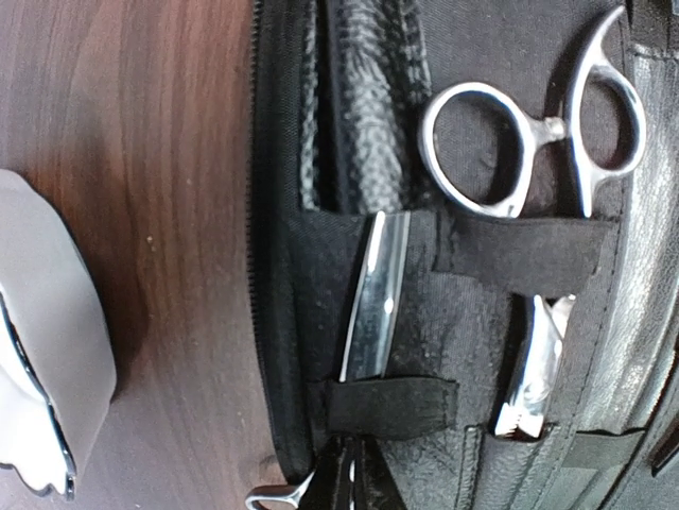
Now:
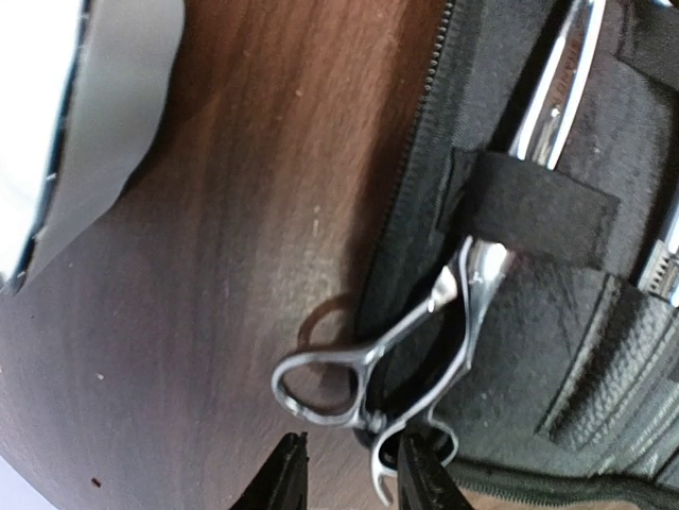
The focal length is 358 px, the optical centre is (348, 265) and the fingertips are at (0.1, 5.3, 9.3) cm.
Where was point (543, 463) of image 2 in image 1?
out of view
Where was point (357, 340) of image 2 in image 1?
[288, 482]
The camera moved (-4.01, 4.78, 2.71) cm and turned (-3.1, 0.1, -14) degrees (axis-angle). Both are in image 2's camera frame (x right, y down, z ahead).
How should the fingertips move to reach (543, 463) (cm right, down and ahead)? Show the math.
In image 1: out of view, so can't triangulate
Depth ≈ 9.4 cm
Right of the camera ≈ 6.5 cm
Down from the camera ≈ 6.6 cm
Offset = (right, down, depth) - fingertips = (6.5, 6.6, 9.4) - (0.1, 5.3, 9.3) = (6.4, 1.3, 0.1) cm
If I closed now, would that point be between the fingertips? no
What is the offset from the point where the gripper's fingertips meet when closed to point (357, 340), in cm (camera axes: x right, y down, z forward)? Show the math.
In image 1: (288, 482)
Lens distortion: too large to triangulate
Depth ≈ 9.2 cm
Right of the camera = (x - centre x) * depth / focal length = (357 - 348) * 9.2 / 358 = 0.2 cm
Down from the camera = (y - centre y) * depth / focal length = (340 - 265) * 9.2 / 358 = 1.9 cm
Offset = (right, down, depth) - fingertips = (0.2, 1.9, 9.2) - (0.1, 5.3, 9.3) = (0.1, -3.4, -0.1) cm
If I closed now, would that point be between the fingertips? no
